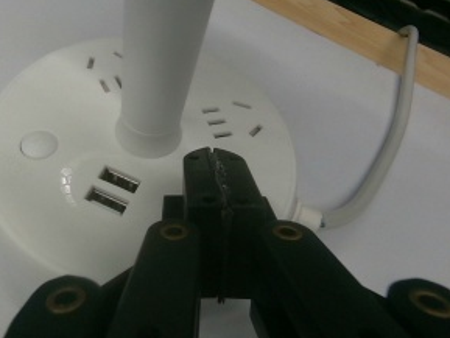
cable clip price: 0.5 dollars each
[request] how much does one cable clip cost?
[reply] one cable clip costs 0.5 dollars.
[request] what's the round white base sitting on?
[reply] it's sitting on a plain white surface.
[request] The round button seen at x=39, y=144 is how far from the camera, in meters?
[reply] 0.12 m
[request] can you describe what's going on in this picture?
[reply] a black gripper with its jaws closed is in front of a round white power strip that has outlet slots, two usb ports and a button. a white post rises from the middle of it, and a thick pale cable runs off to the right. it's all on a white surface with a strip of wood at the top right.
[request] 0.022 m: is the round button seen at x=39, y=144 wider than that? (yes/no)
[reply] no
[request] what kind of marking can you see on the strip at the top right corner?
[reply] it has a light brown wood look.
